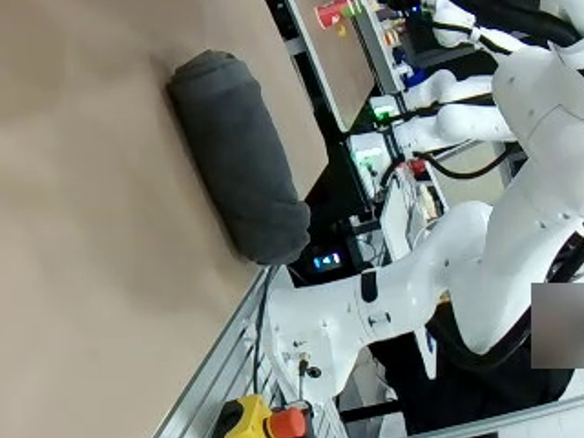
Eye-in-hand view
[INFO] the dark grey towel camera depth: 572 millimeters
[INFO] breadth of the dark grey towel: 78 millimeters
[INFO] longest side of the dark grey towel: 209 millimeters
